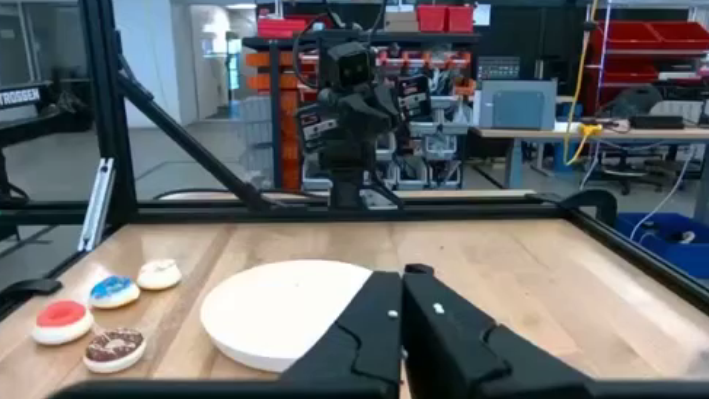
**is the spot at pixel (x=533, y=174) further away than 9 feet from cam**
Yes

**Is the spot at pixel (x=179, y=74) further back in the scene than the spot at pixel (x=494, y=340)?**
Yes

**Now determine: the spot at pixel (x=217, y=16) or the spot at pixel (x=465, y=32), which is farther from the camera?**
The spot at pixel (x=217, y=16)

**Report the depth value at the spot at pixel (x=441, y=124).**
7.3 feet

